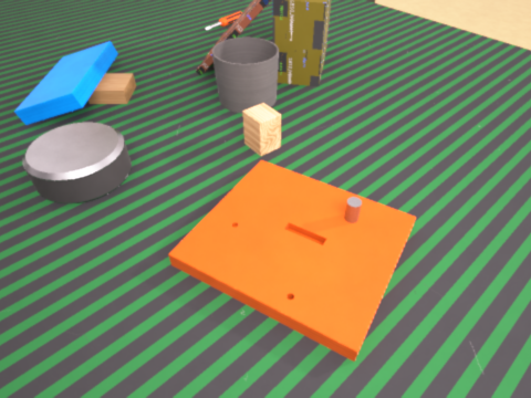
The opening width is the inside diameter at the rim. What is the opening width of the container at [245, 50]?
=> 7.2 centimetres
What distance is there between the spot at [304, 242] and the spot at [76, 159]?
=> 20.7 centimetres
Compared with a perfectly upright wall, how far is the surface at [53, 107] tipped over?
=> 0°
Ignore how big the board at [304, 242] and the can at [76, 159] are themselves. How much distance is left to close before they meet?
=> 9.8 centimetres
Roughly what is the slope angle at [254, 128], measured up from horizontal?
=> 90°
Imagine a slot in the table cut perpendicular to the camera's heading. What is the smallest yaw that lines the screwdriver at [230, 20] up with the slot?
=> 51°
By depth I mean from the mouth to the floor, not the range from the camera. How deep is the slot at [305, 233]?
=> 0.7 centimetres
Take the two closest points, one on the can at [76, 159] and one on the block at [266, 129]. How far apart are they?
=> 11.5 centimetres
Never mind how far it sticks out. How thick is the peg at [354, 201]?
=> 1.1 centimetres
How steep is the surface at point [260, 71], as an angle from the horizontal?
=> 88°
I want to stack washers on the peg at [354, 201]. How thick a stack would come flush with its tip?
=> 1.8 centimetres
